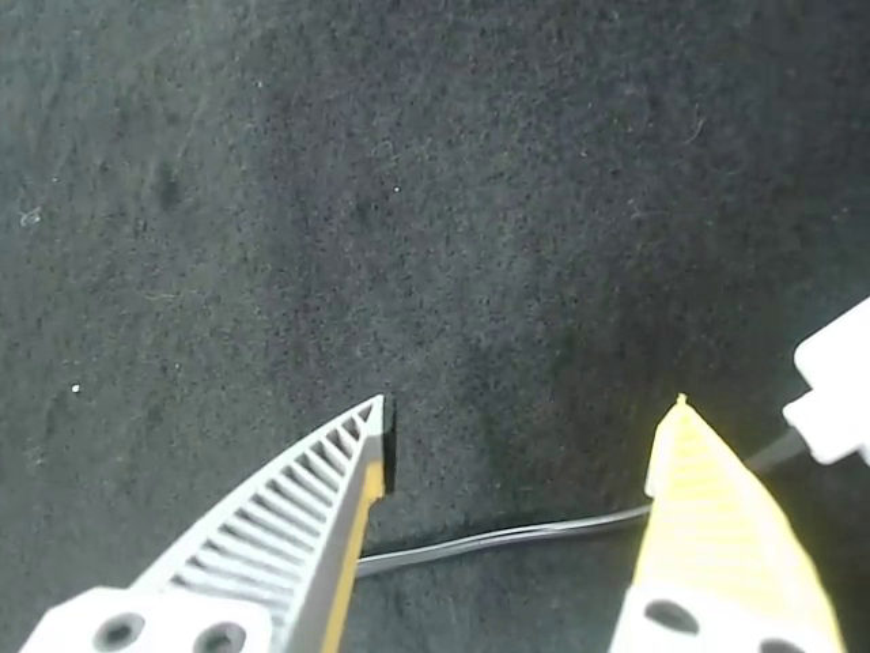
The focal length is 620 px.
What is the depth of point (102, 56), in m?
0.179
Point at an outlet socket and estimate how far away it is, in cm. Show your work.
Location: (839, 385)
Edges: (826, 327), (826, 463)
Span in pixels = 463 - 327 = 136 px
Physical span: about 2.5 cm
Depth = focal length * physical span / span in pixels = 620 * 2.5 / 136 = 11.4 cm
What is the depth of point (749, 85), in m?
0.130
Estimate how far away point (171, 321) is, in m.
0.171
